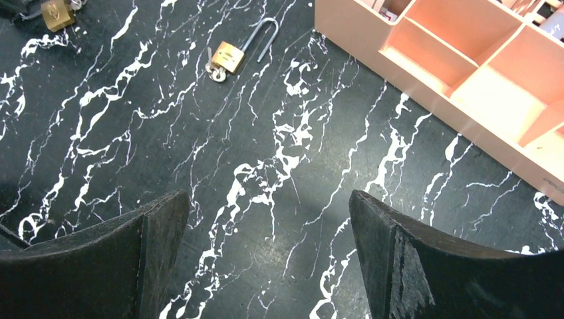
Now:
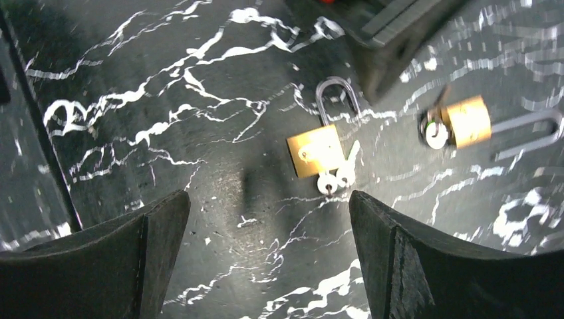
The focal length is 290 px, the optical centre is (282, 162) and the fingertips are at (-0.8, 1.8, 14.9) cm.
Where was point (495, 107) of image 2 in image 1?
[238, 39]
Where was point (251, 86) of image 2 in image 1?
[115, 129]
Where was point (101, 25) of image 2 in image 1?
[18, 162]
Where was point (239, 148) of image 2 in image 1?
[133, 165]
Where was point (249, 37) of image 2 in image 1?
[96, 107]
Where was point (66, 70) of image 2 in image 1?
[14, 201]
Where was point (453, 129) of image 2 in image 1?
[224, 67]
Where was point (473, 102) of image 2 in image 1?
[225, 47]
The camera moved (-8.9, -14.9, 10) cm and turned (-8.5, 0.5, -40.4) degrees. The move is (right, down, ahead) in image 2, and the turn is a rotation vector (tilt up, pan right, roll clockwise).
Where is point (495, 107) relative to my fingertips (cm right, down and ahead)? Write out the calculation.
In image 1: (238, 39)
Lens distortion: small
Corrected for the turn = (238, 39) rotated by (8.5, -0.5, 40.4) degrees = (345, -12)
Shift in x = 345 - 495 = -150 px
Pixels from centre = 345 - 282 = 63 px
Depth = (focal length * move right - pixels from centre * move ahead) / shift = (290 * (-8.9) - 63 * 10) / (-150) = (-2581 - 630) / (-150) = -3211 / (-150) = 21.4 cm
Right of the camera: about 16.0 cm
Down from the camera: about -4.1 cm
Offset = (right, down, depth) - fingertips = (16.0, -4.1, 21.4) - (-0.8, 1.8, 14.9) = (16.8, -5.9, 6.5) cm
Between the fingers? no
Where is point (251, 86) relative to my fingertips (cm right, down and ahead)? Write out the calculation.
In image 1: (115, 129)
Lens distortion: small
Corrected for the turn = (115, 129) rotated by (8.5, -0.5, 40.4) degrees = (182, -22)
Shift in y = -22 - 86 = -108 px
Pixels from centre = -22 - 162 = -184 px
Depth = (focal length * move down - pixels from centre * move ahead) / shift = (290 * (-14.9) - (-184) * 10) / (-108) = (-4321 - (-1840)) / (-108) = -2481 / (-108) = 23.0 cm
Right of the camera = (x - centre x) * depth / focal length = (251 - 282) * 23.0 / 290 = -2.5 cm
Down from the camera = (y - centre y) * depth / focal length = (86 - 162) * 23.0 / 290 = -6.0 cm
Offset = (right, down, depth) - fingertips = (-2.5, -6.0, 23.0) - (-0.8, 1.8, 14.9) = (-1.7, -7.8, 8.1) cm
Between the fingers? no
